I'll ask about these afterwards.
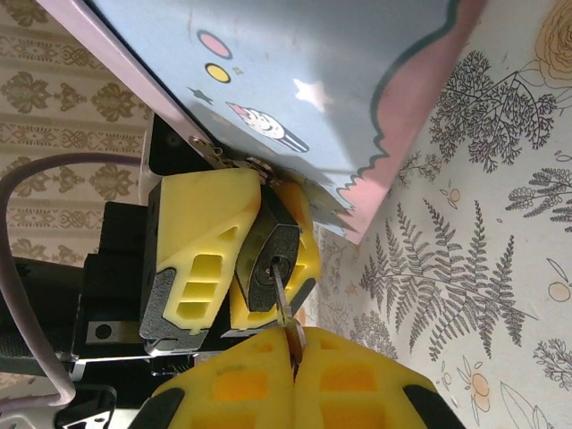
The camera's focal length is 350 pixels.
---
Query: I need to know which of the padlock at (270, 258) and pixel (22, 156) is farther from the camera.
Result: pixel (22, 156)
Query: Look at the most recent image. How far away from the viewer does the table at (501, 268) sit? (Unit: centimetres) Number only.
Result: 16.7
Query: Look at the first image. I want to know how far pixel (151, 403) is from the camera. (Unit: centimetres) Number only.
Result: 6.0
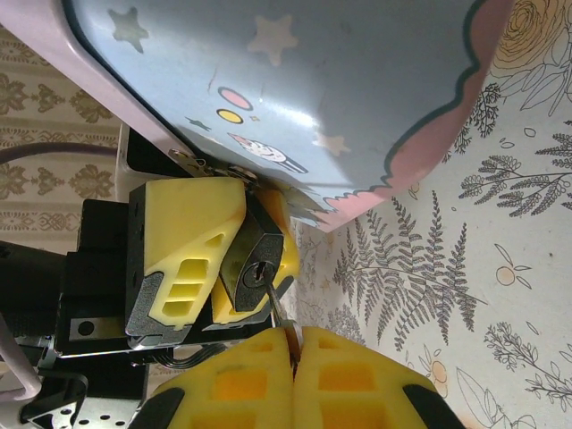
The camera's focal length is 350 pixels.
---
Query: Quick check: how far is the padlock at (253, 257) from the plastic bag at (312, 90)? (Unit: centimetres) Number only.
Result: 6.9
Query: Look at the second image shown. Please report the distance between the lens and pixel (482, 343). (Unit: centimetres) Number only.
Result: 15.3
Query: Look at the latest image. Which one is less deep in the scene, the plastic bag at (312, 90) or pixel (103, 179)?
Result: plastic bag at (312, 90)
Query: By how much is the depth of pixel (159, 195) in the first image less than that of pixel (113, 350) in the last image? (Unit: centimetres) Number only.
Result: 3.2
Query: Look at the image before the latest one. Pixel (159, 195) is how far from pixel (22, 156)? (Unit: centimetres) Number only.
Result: 63.0
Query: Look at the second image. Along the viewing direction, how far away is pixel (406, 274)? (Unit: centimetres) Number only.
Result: 20.7
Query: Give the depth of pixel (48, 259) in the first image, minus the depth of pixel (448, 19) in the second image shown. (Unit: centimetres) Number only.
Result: 56.6
